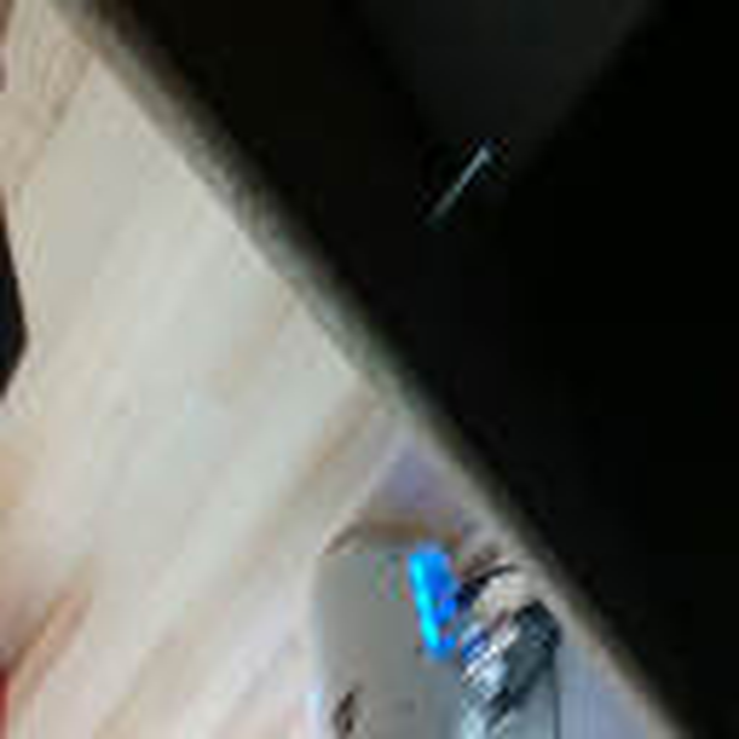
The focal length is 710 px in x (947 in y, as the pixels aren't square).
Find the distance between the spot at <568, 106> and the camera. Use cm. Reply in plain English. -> The camera is separated from the spot at <568, 106> by 33.2 cm.
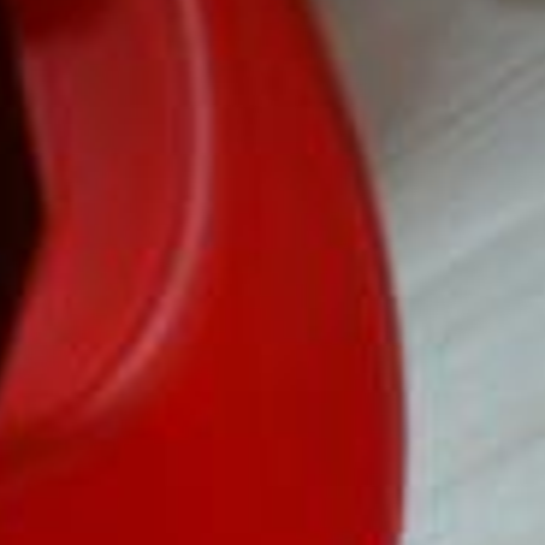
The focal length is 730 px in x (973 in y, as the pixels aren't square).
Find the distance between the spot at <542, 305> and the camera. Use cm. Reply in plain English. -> The camera is separated from the spot at <542, 305> by 11.6 cm.
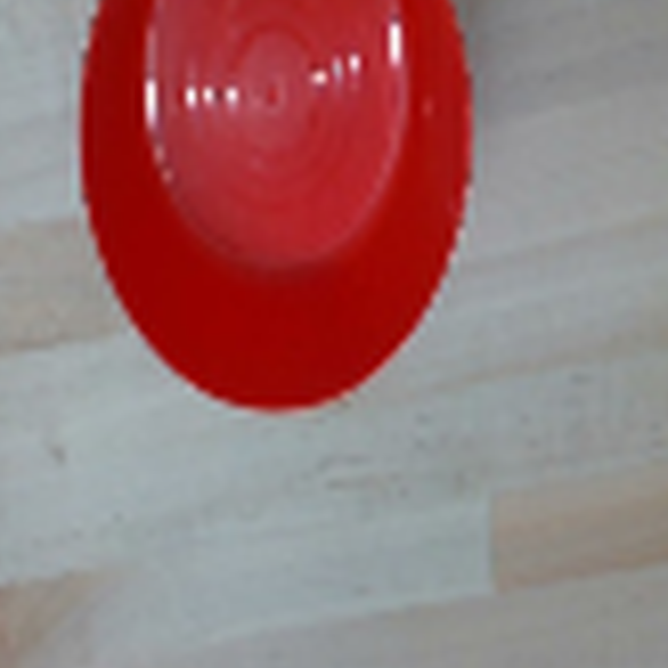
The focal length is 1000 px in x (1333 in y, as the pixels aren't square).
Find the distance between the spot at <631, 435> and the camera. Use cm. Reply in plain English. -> The camera is separated from the spot at <631, 435> by 39.5 cm.
